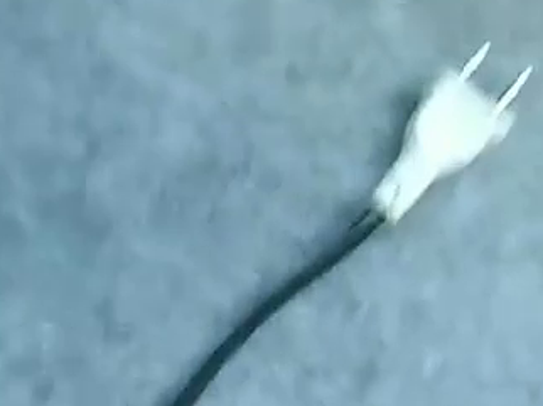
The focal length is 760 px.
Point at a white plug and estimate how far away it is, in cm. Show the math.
Pixel: (457, 122)
Opposite edges: (420, 104), (473, 158)
Size in pixels = sqrt((473 - 420)**2 + (158 - 104)**2) = 76 px
Actual size ~ 1.9 cm
Depth = focal length * actual size / size in pixels = 760 * 1.9 / 76 = 19.0 cm
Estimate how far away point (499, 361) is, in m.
0.196
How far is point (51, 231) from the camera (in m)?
0.182
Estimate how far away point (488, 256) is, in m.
0.200
